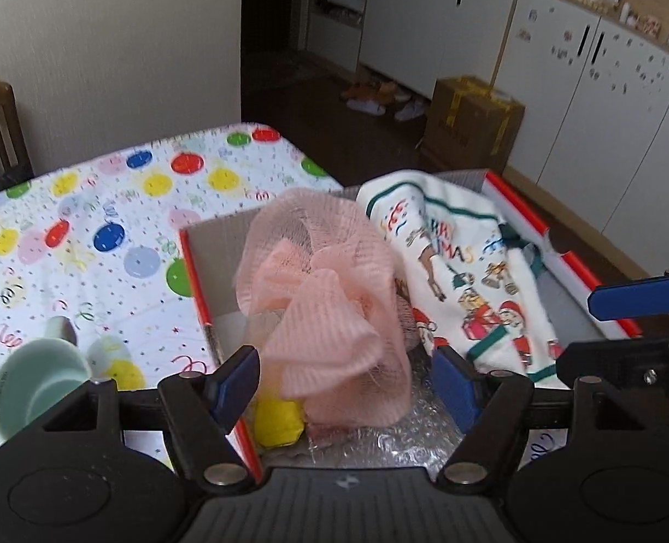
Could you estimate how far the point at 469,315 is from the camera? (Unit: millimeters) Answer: 187
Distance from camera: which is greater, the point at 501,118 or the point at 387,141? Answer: point at 387,141
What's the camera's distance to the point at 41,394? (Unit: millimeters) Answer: 227
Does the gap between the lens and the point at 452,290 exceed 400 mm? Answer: No.
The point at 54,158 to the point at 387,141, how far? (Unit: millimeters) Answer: 1523
